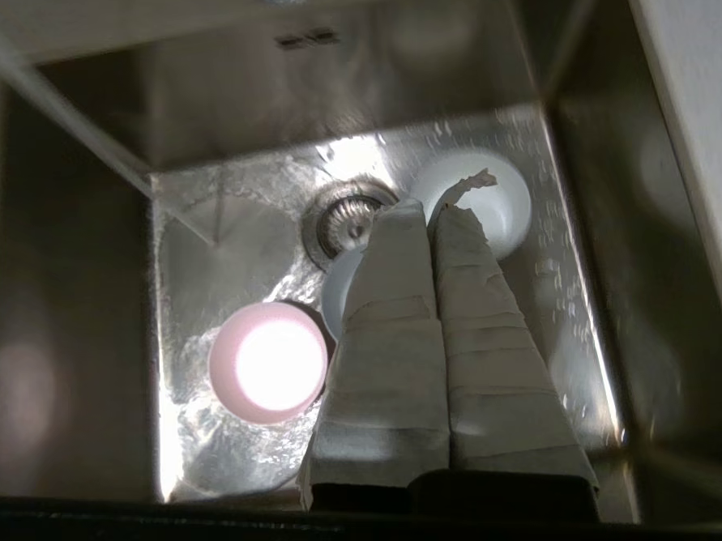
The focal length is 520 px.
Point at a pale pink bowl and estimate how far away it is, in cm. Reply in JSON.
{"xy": [269, 364], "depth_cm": 55.7}
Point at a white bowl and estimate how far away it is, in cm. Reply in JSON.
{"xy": [494, 196], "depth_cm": 54.1}
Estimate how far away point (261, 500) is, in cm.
52.3
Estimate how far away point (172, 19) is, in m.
0.418
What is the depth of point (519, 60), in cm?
50.3
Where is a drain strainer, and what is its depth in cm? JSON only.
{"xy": [343, 218], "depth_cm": 59.3}
